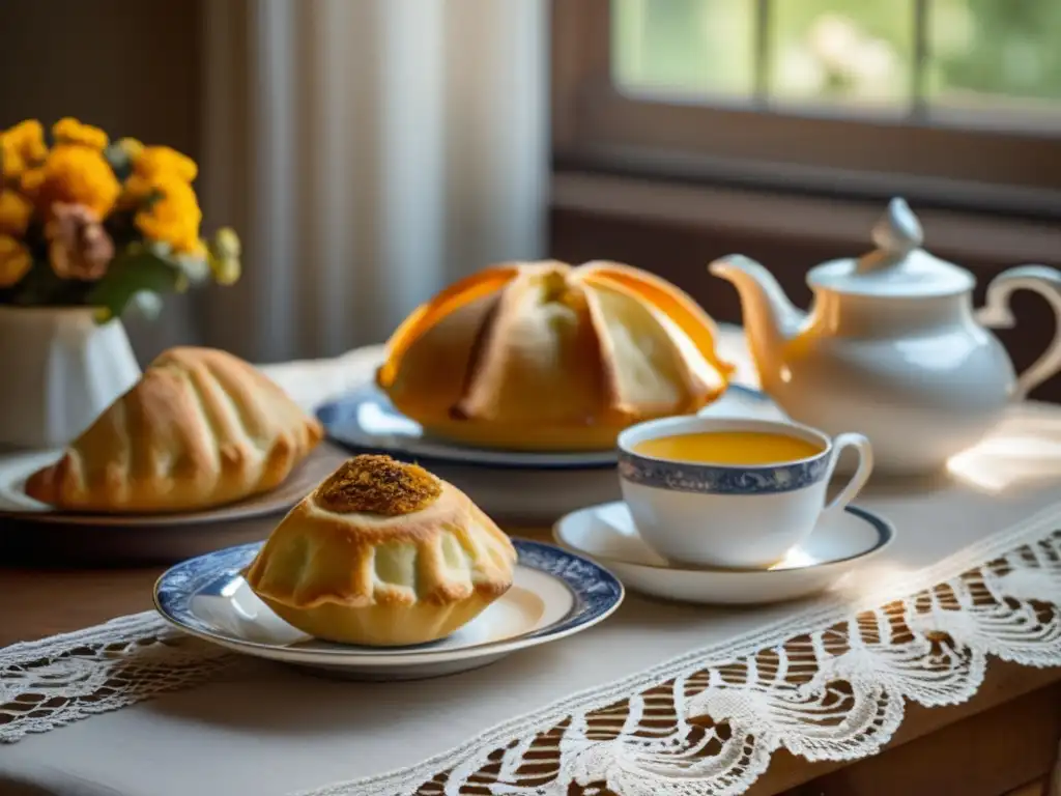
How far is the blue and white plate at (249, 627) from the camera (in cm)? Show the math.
Endpoints: (154, 604), (625, 598)
Physical size ≈ 19.1 cm
Size in pixels = √((625 - 154)² + (604 - 598)²) = 471 px
Focal length ≈ 2980 px
Distance from the camera = focal length × physical size / size in pixels = 2980 × 19.1 / 471 = 120.8 cm
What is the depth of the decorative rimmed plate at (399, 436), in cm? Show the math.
Endpoints: (316, 413), (778, 413)
Physical size ≈ 22.7 cm
Size in pixels = 778 - 316 = 462 px
Distance from the camera = focal length × physical size / size in pixels = 2980 × 22.7 / 462 = 146.4 cm
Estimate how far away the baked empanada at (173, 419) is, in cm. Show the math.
Endpoints: (25, 490), (322, 432)
Physical size ≈ 13.6 cm
Size in pixels = √((322 - 25)² + (490 - 432)²) = 303 px
Distance from the camera = focal length × physical size / size in pixels = 2980 × 13.6 / 303 = 133.8 cm
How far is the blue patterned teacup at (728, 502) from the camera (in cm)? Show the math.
Endpoints: (618, 457), (873, 470)
Physical size ≈ 10.8 cm
Size in pixels = √((873 - 618)² + (470 - 457)²) = 255 px
Distance from the camera = focal length × physical size / size in pixels = 2980 × 10.8 / 255 = 126.2 cm
